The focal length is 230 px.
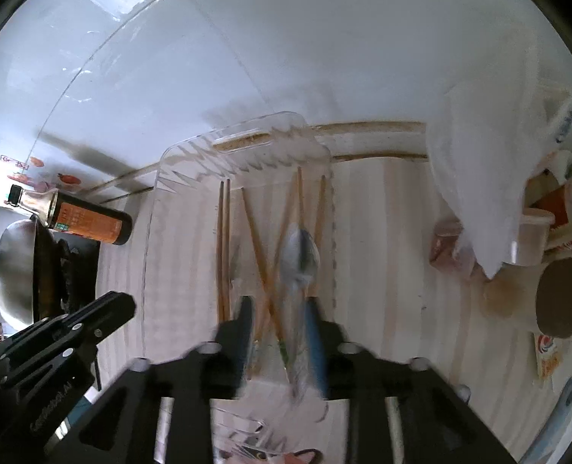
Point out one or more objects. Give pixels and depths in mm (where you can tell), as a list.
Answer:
- clear tray (242, 138)
- chopsticks (223, 252): 273 mm

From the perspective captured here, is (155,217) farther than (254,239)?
Yes

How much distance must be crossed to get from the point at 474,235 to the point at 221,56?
0.765 ft

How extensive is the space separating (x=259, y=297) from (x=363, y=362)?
19.5 cm

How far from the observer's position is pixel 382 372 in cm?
6.4

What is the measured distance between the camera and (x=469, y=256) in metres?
0.163

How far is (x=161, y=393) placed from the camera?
0.058 m

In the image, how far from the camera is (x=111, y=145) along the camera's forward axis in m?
0.239

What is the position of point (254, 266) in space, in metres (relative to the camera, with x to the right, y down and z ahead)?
(-0.036, 0.039, 0.263)

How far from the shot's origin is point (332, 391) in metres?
0.062

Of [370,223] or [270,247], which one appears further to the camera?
[270,247]

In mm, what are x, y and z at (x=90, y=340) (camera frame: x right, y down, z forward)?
(-114, 62, 89)

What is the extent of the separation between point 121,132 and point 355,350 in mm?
315

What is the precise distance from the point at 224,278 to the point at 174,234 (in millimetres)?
118

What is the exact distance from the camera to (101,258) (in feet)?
1.243

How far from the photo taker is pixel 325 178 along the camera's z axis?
0.259 metres

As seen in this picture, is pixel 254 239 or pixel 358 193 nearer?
pixel 358 193

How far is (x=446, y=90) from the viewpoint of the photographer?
13.8 centimetres
